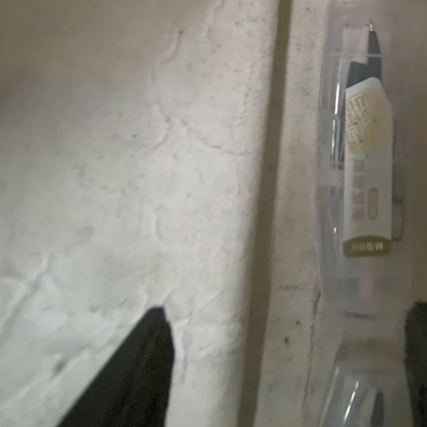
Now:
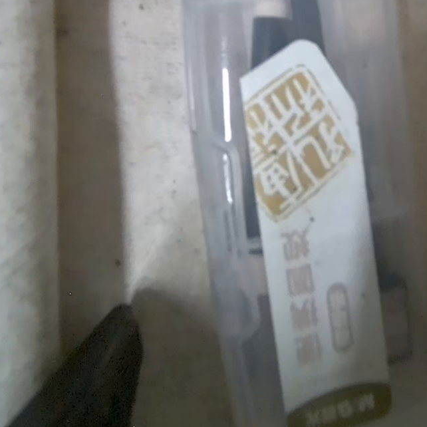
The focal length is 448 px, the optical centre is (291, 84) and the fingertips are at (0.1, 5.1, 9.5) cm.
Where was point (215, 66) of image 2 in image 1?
[333, 81]
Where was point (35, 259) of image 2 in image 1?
[264, 150]
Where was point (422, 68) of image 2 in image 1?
[424, 101]
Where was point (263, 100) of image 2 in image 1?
[353, 100]
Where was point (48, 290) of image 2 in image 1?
[264, 166]
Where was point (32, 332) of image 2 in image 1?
[259, 181]
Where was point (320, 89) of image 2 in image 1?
[379, 100]
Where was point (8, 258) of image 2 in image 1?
[257, 146]
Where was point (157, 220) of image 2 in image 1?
[290, 151]
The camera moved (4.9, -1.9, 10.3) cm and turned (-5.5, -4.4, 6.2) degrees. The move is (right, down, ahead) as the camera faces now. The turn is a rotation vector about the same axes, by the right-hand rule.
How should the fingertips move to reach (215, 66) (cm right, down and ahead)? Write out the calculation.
In image 1: (333, 81)
Lens distortion: small
Corrected for the turn = (333, 81) rotated by (5.5, 4.4, -6.2) degrees = (365, 31)
Parallax in x = 365 − 215 = 150 px
Pixels from centre = 365 − 291 = 74 px
Depth = (focal length × move right − pixels from centre × move ahead) / parallax = (448 × 4.9 − 74 × 10.3) / 150 = (2195.2 − 762.2) / 150 = 1433 / 150 = 9.6 cm
Right of the camera = (x − centre x) × depth / focal length = (215 − 291) × 9.6 / 448 = -1.6 cm
Down from the camera = (y − centre y) × depth / focal length = (66 − 84) × 9.6 / 448 = -0.4 cm
From the fingertips = (right, down, depth) − fingertips = (-1.6, -0.4, 9.6) − (0.1, 5.1, 9.5) = (-1.7, -5.5, 0.1) cm
Would the fingertips close on that exact spot? no
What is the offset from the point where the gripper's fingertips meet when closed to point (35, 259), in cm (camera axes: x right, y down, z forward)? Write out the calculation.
In image 1: (264, 150)
Lens distortion: small
Corrected for the turn = (264, 150) rotated by (5.5, 4.4, -6.2) degrees = (303, 107)
Parallax in x = 303 − 35 = 268 px
Pixels from centre = 303 − 291 = 12 px
Depth = (focal length × move right − pixels from centre × move ahead) / parallax = (448 × 4.9 − 12 × 10.3) / 268 = (2195.2 − 123.6) / 268 = 2071.6 / 268 = 7.7 cm
Right of the camera ≈ -4.4 cm
Down from the camera ≈ 2.8 cm
From the fingertips = (right, down, depth) − fingertips = (-4.4, 2.8, 7.7) − (0.1, 5.1, 9.5) = (-4.5, -2.3, -1.8) cm
Would the fingertips close on that exact spot? no
